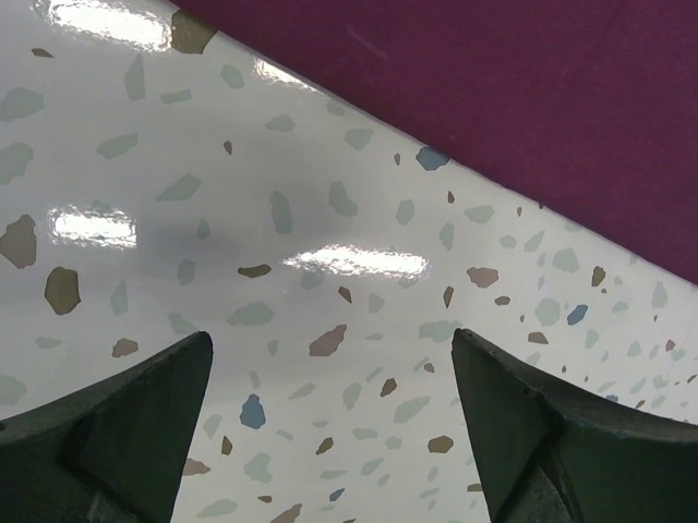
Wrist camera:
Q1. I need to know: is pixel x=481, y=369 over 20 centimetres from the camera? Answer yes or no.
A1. No.

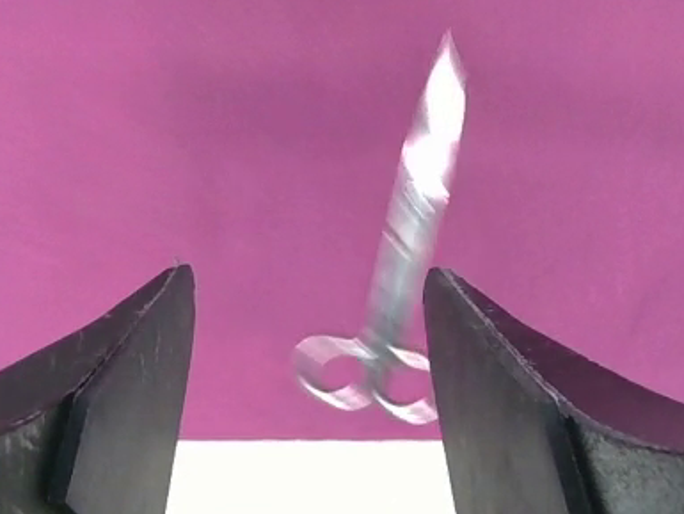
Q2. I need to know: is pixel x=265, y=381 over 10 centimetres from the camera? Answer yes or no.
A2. Yes.

